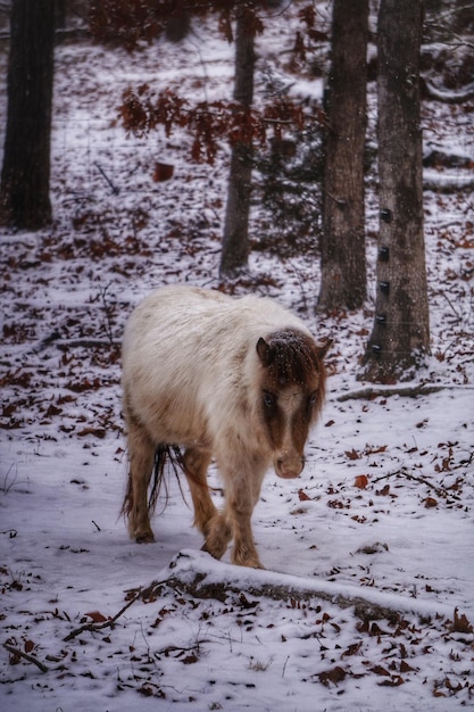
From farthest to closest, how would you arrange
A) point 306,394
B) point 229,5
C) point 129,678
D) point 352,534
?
point 229,5, point 352,534, point 306,394, point 129,678

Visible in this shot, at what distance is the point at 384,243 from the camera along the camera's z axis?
17.0 metres

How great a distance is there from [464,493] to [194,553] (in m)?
3.44

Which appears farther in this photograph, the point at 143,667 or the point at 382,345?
the point at 382,345

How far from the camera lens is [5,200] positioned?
112 feet

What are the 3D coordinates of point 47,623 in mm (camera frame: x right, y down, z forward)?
(-1153, 1626, 8750)

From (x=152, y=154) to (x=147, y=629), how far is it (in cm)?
3345

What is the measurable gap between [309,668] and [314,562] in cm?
304

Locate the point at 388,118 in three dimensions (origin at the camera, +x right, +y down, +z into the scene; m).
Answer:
(1.74, -2.73, 16.61)

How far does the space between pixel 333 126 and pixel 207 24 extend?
44040 millimetres

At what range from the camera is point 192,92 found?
156ft

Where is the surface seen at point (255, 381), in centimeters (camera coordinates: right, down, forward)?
(12, 17, 956)

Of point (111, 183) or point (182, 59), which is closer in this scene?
point (111, 183)

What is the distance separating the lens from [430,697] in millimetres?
6973

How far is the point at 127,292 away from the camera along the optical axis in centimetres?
2728

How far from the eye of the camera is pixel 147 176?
39.0m

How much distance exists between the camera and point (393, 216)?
16750 mm

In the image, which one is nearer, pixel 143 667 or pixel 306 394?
pixel 143 667

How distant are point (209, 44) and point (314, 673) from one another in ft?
181

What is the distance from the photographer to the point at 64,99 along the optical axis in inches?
2021

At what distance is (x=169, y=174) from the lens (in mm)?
38437

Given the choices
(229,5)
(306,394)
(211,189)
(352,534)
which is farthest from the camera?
(211,189)

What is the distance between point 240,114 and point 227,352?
967 centimetres
